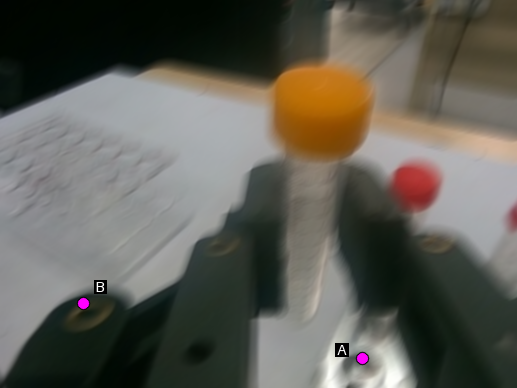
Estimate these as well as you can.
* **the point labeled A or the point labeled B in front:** The point labeled B
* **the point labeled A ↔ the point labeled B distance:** 12.8 centimetres
